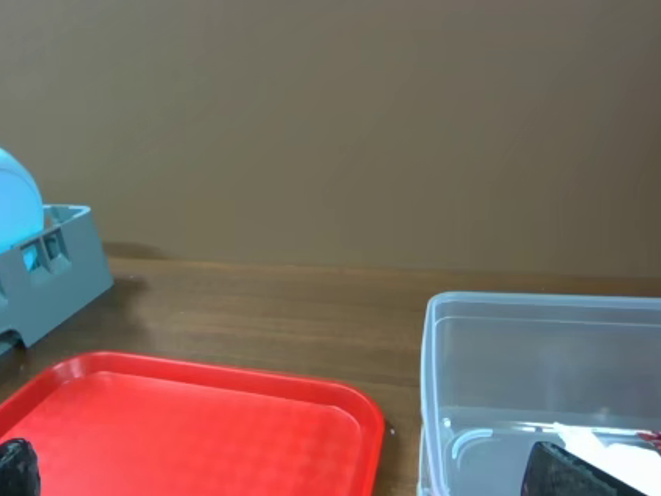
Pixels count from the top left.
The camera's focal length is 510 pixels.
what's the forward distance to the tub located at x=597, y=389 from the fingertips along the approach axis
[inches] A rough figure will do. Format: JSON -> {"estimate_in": 8}
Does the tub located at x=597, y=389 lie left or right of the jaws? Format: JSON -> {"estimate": "right"}
